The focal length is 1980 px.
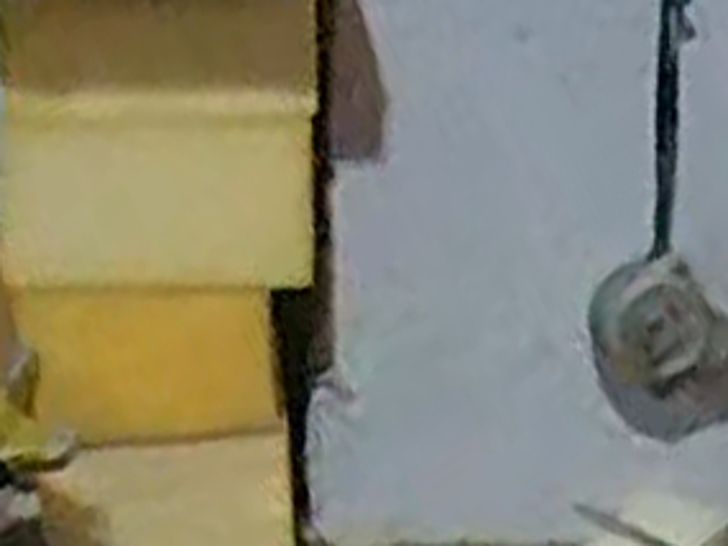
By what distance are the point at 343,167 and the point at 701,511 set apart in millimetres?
262

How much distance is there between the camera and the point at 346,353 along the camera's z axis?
1.013 metres

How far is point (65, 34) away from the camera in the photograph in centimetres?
81.7

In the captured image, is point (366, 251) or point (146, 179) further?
point (366, 251)

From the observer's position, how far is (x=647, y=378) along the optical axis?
99.1 centimetres

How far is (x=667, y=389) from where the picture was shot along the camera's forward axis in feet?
3.270

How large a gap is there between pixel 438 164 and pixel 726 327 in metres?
0.167

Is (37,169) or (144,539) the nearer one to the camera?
(37,169)

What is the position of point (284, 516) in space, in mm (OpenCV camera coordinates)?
(-40, 122, 1001)

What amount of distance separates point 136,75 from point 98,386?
15.9 centimetres

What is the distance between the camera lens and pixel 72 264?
90.1 centimetres

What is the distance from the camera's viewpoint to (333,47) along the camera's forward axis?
946 millimetres

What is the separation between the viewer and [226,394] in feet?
3.170

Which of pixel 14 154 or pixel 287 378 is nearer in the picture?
pixel 14 154

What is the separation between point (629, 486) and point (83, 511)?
0.290 m

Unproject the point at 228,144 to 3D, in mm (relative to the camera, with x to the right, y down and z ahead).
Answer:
(-63, -60, 914)

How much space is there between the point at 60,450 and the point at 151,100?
6.76 inches

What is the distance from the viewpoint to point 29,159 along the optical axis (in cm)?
86.1

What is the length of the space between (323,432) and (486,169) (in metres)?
0.164

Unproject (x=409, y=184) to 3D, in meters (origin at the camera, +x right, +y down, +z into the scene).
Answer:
(0.023, -0.045, 1.014)

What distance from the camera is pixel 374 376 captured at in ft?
3.363
